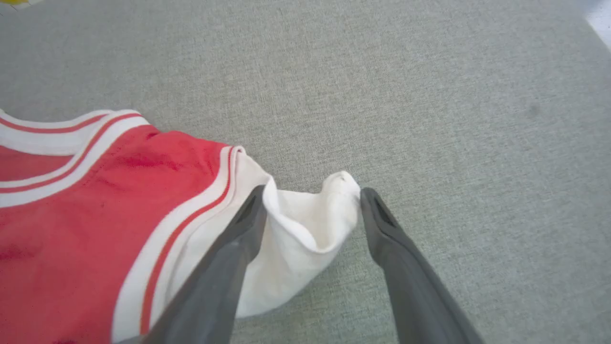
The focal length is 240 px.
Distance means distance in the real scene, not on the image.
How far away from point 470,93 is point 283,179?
0.413ft

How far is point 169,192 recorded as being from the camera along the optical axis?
134 millimetres

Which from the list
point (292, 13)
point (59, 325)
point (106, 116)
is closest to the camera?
point (59, 325)

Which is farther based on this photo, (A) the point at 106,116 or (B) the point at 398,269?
(A) the point at 106,116

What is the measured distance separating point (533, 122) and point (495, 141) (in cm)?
2.9

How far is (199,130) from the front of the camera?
14.7cm

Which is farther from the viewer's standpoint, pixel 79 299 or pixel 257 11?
pixel 257 11

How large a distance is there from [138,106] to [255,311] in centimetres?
14.7

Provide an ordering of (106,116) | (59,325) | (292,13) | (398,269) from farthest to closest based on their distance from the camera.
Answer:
(292,13)
(106,116)
(59,325)
(398,269)

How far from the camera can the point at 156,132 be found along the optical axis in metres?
0.144

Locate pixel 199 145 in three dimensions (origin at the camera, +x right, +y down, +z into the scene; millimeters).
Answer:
(-64, -15, 141)

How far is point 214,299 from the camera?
6.3 cm

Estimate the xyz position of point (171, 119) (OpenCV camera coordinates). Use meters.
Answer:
(-0.086, -0.033, 0.149)

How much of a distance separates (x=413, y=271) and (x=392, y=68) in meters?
0.128

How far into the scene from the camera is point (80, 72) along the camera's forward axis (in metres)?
0.171

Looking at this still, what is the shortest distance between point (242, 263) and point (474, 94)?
0.160 m

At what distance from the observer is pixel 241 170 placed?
0.436ft

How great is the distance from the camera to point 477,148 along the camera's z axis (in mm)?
134

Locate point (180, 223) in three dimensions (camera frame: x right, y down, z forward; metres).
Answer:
(-0.068, 0.029, 0.126)

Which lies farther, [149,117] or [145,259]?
[149,117]

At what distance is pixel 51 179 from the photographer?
137mm

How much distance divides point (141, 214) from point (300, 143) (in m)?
0.099

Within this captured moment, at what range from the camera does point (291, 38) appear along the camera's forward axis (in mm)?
161
